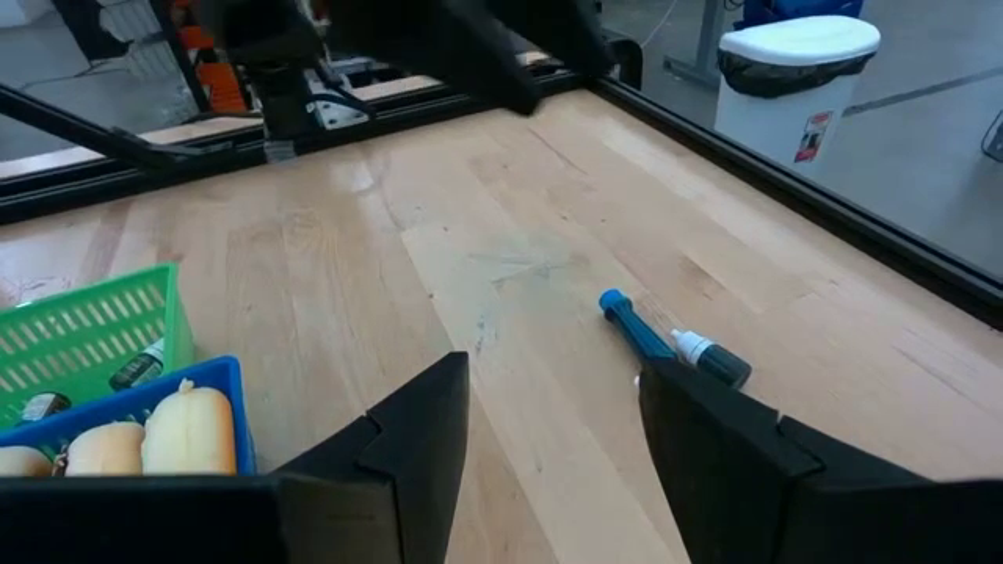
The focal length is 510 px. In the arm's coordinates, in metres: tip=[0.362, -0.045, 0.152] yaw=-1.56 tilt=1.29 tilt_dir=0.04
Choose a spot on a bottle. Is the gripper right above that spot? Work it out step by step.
Bottle: at (130, 370)
Spot straight below the gripper: below the picture
Offset right in the picture ~ -0.259 m
Offset up in the picture ~ 0.143 m
Picture right, in the arm's axes = (cos(yaw), sin(yaw)) = (cos(-1.56), sin(-1.56)) = (0.011, -1.000)
Picture up, in the arm's axes = (-sin(yaw), cos(yaw)) = (1.000, 0.011)
Move = offset right * picture right + offset up * picture up = -0.259 * (0.011, -1.000) + 0.143 * (1.000, 0.011) = (0.140, 0.261) m
Goal = tip + move = (0.362, -0.045) + (0.140, 0.261) = (0.502, 0.216) m
Length of the move = sqrt(0.140**2 + 0.261**2) = 0.296 m
Lined up (within 0.02 m)? 0.296 >= 0.02, so no
